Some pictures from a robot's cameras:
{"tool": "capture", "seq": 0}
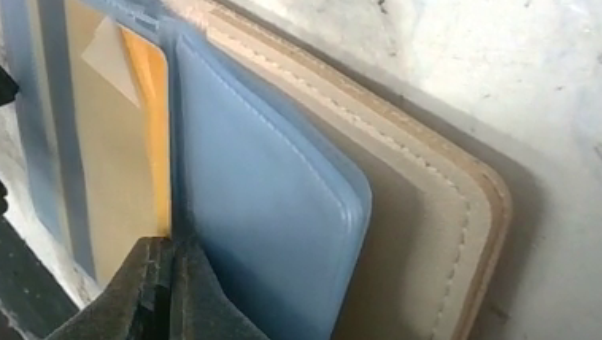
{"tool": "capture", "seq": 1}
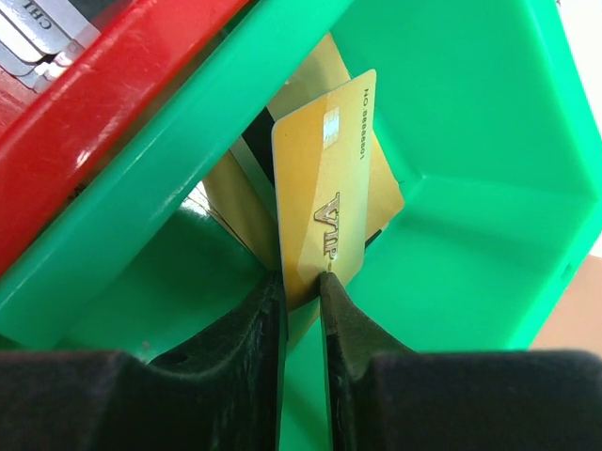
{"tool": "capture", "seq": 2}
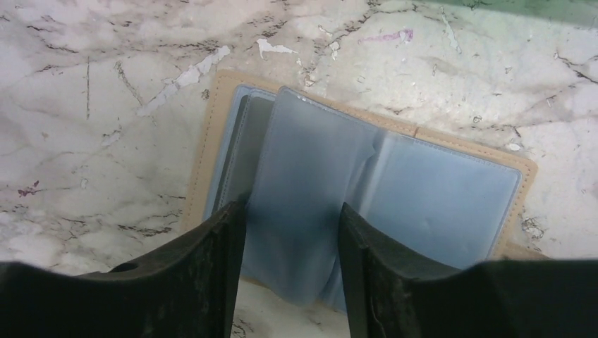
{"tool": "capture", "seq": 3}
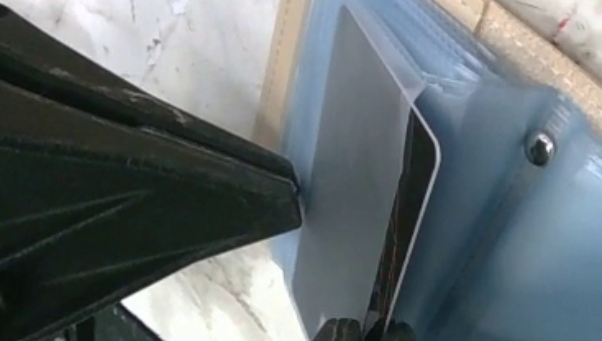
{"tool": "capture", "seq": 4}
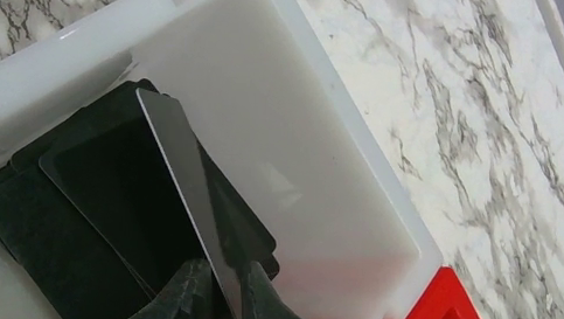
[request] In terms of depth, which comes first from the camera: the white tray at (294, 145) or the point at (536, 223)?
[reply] Between the white tray at (294, 145) and the point at (536, 223), the lens is nearest to the white tray at (294, 145).
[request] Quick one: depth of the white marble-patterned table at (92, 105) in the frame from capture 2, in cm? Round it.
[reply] The white marble-patterned table at (92, 105) in the frame from capture 2 has a depth from the camera of 16 centimetres.
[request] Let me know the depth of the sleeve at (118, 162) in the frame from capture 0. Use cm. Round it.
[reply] Seen from the camera, the sleeve at (118, 162) in the frame from capture 0 lies at a depth of 15 centimetres.
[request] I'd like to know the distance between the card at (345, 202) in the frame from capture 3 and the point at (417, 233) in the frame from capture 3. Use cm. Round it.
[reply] The 3D distance between the card at (345, 202) in the frame from capture 3 and the point at (417, 233) in the frame from capture 3 comes to 3 centimetres.
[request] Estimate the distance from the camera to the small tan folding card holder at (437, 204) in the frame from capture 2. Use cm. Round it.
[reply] From where the picture was taken, the small tan folding card holder at (437, 204) in the frame from capture 2 is about 15 centimetres away.
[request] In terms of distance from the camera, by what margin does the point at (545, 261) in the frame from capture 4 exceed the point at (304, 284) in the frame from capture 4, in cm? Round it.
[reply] The additional distance from the camera to the point at (545, 261) in the frame from capture 4, beyond the point at (304, 284) in the frame from capture 4, is 18 centimetres.
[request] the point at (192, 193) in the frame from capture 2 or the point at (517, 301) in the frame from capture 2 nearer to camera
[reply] Of the point at (192, 193) in the frame from capture 2 and the point at (517, 301) in the frame from capture 2, nearest the camera position is the point at (517, 301) in the frame from capture 2.
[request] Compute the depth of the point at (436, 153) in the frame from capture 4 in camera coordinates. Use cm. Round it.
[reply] The depth of the point at (436, 153) in the frame from capture 4 is 31 centimetres.
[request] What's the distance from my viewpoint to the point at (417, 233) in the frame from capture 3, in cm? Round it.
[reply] The distance from the camera to the point at (417, 233) in the frame from capture 3 is 14 centimetres.
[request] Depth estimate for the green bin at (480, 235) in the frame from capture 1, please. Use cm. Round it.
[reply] The distance between the camera and the green bin at (480, 235) in the frame from capture 1 comes out to 15 centimetres.
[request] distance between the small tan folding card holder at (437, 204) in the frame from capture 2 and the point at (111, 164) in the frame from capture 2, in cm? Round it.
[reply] A string stretched from the small tan folding card holder at (437, 204) in the frame from capture 2 to the point at (111, 164) in the frame from capture 2 would measure 17 centimetres.
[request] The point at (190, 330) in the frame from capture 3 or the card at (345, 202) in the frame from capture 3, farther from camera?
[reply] For the point at (190, 330) in the frame from capture 3 versus the card at (345, 202) in the frame from capture 3, the deeper object is the point at (190, 330) in the frame from capture 3.
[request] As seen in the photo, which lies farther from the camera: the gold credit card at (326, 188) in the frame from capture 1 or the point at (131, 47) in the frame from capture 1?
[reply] Depth comparison of the gold credit card at (326, 188) in the frame from capture 1 and the point at (131, 47) in the frame from capture 1: the farther is the gold credit card at (326, 188) in the frame from capture 1.
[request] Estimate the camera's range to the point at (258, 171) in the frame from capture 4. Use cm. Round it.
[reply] From where the picture was taken, the point at (258, 171) in the frame from capture 4 is about 19 centimetres away.
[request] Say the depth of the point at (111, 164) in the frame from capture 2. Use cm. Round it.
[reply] The depth of the point at (111, 164) in the frame from capture 2 is 16 centimetres.
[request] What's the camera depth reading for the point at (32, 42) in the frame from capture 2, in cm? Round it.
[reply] The distance between the camera and the point at (32, 42) in the frame from capture 2 comes out to 16 centimetres.
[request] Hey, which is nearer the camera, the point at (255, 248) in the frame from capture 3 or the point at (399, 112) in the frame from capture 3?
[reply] Weighing the point at (255, 248) in the frame from capture 3 against the point at (399, 112) in the frame from capture 3 for camera distance, the nearer is the point at (399, 112) in the frame from capture 3.
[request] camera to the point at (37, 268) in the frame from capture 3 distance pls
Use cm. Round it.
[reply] Judging by eye, the point at (37, 268) in the frame from capture 3 is 17 centimetres from the camera.
